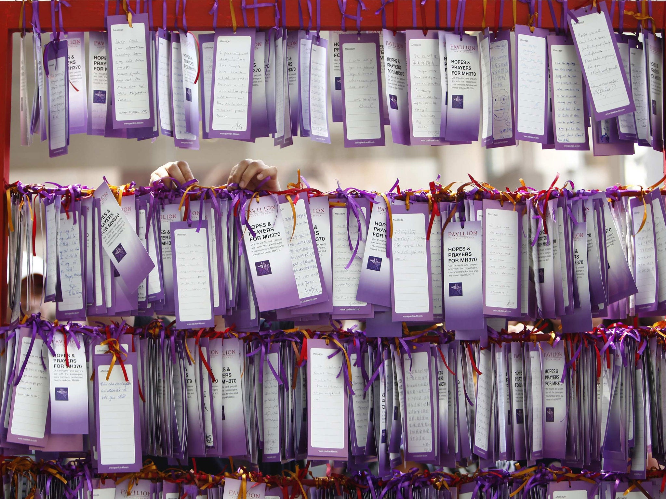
distance from camera to the handwritten note located at (x=271, y=405) = 1.43 meters
